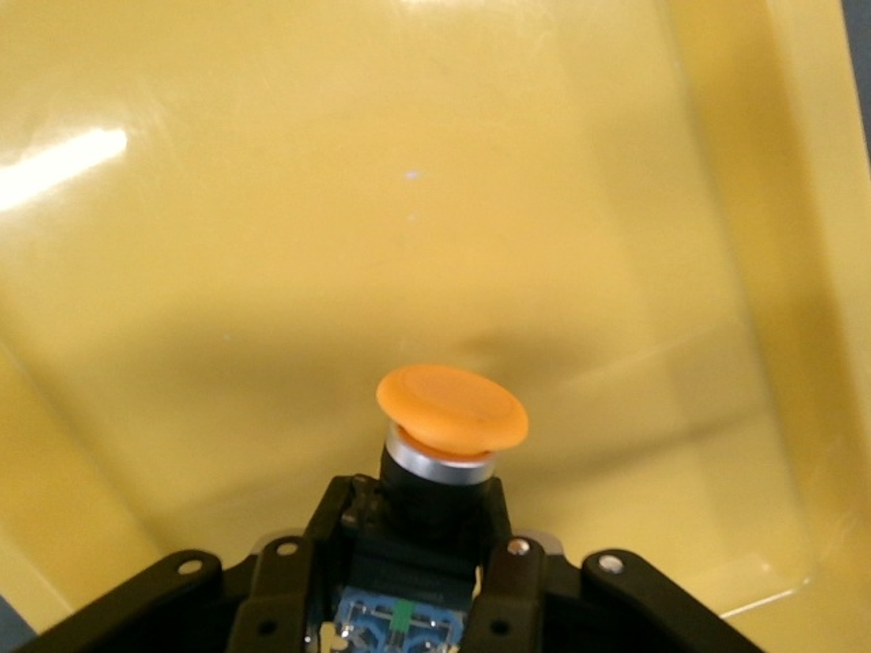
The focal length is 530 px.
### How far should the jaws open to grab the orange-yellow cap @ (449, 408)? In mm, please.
38

